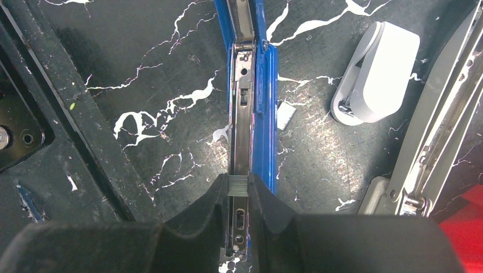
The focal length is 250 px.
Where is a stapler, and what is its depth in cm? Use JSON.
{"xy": [371, 89], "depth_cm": 13.1}
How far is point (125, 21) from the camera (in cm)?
18.6
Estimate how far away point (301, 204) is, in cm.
18.8
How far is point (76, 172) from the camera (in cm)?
20.6
